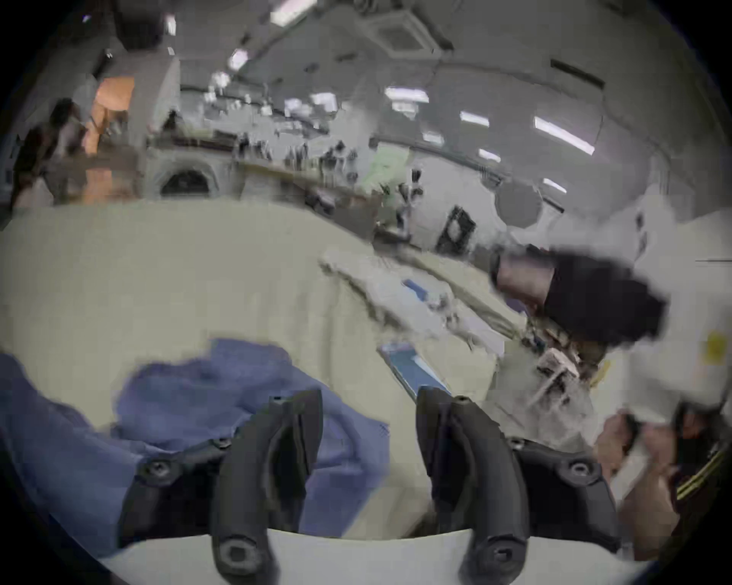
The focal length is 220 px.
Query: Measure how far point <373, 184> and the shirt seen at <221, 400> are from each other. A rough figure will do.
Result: Between point <373, 184> and the shirt seen at <221, 400>, the distance is 5548mm.
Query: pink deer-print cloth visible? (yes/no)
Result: No.
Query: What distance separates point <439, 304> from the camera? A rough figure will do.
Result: Looking through the camera, point <439, 304> is about 593mm away.
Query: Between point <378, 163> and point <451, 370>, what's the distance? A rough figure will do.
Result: The Euclidean distance from point <378, 163> to point <451, 370> measures 5711mm.
